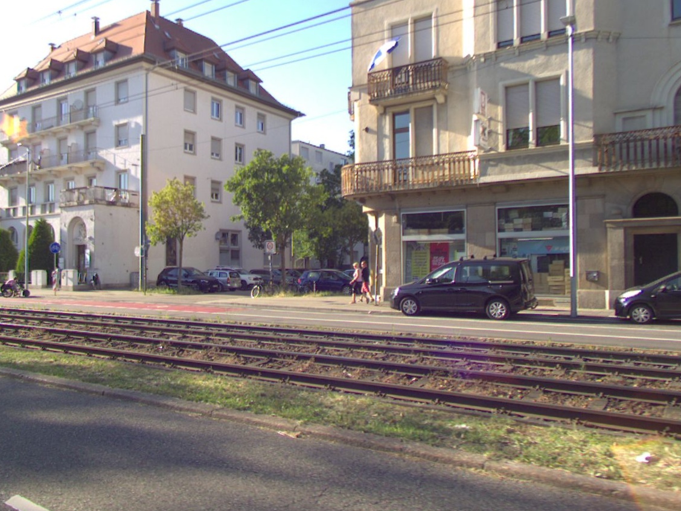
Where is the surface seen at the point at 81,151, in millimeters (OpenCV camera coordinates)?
(-20316, -7976, 44836)

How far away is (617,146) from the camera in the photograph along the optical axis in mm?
21844

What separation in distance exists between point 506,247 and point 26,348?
18.3 metres

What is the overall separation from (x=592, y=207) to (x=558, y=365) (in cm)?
1457

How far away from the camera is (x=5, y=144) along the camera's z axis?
50.0 metres

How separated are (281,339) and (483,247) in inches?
561

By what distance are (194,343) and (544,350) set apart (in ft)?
19.6

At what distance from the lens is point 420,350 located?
399 inches

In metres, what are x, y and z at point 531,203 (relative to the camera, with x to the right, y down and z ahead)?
(6.73, -1.82, 23.26)

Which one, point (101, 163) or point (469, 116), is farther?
point (101, 163)

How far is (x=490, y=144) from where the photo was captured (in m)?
23.1

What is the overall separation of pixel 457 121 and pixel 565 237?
5712mm

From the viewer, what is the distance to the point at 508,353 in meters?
10.5

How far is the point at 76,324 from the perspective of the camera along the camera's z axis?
47.1 ft

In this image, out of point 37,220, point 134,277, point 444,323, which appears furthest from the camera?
point 37,220

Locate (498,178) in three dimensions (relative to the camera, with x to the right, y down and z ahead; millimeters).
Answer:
(5554, -2705, 23043)

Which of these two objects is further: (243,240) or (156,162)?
(243,240)

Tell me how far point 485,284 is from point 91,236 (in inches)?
1114

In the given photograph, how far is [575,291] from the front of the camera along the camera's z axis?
19.4 m

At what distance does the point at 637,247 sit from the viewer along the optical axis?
74.3ft

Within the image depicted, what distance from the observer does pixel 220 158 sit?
162 ft

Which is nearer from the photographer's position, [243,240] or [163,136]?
[163,136]

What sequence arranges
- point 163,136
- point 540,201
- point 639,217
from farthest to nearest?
1. point 163,136
2. point 540,201
3. point 639,217
